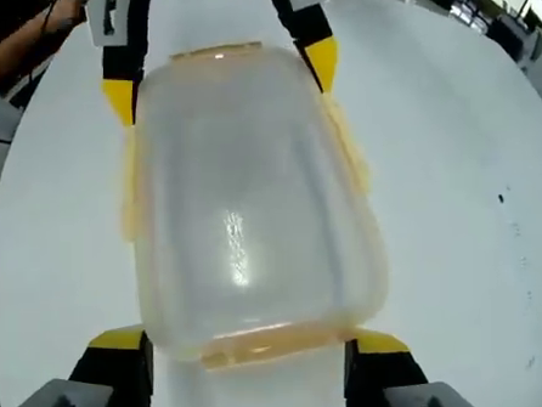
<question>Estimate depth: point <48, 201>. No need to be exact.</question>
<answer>0.18 metres.</answer>
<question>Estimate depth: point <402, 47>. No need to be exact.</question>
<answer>0.31 metres.</answer>
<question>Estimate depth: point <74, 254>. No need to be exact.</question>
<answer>0.16 metres.</answer>
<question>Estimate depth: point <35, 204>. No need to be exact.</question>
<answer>0.18 metres.</answer>
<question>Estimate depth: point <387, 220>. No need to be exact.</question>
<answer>0.19 metres.</answer>
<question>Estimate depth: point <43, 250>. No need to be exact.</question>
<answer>0.16 metres.</answer>
